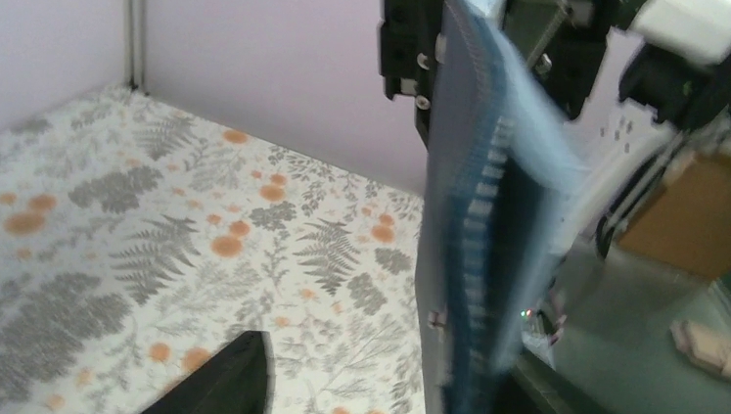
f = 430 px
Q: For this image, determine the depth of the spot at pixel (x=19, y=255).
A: about 48.3 cm
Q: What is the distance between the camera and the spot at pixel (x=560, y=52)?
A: about 18.1 cm
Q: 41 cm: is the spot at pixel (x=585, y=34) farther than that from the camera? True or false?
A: false
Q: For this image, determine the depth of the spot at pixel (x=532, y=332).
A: about 62.6 cm
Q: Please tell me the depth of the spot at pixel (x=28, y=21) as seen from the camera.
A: about 60.8 cm
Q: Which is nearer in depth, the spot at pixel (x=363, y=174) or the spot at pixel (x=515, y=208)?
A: the spot at pixel (x=515, y=208)
